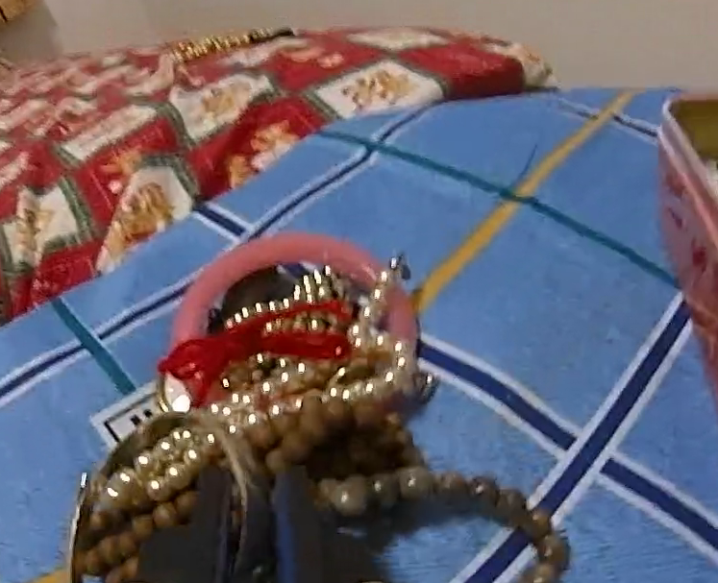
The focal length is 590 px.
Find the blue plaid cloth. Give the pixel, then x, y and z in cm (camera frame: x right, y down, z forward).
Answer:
(550, 278), at (6.6, -0.5, 19.6)

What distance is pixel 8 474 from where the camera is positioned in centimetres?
16.4

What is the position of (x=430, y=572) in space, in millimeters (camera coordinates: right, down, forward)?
(20, 67, 131)

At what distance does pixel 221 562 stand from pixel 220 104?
1.221ft

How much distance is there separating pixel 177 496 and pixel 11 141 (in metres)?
0.62

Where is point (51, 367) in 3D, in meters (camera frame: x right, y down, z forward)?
(-0.113, 0.027, 0.195)

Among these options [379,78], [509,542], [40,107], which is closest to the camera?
[509,542]

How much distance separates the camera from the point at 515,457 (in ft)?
0.49

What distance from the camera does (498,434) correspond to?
15.8cm

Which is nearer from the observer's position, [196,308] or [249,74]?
[196,308]

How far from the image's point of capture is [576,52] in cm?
122.8

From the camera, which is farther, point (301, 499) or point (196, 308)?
point (196, 308)

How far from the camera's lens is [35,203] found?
34.4 cm

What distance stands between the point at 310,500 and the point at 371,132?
21.4cm

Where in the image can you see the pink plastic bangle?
(288, 252)

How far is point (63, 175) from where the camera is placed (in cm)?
37.6

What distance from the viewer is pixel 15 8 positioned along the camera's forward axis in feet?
5.41

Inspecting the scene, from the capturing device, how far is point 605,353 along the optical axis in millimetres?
170

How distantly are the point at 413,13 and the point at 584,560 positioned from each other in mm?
1521
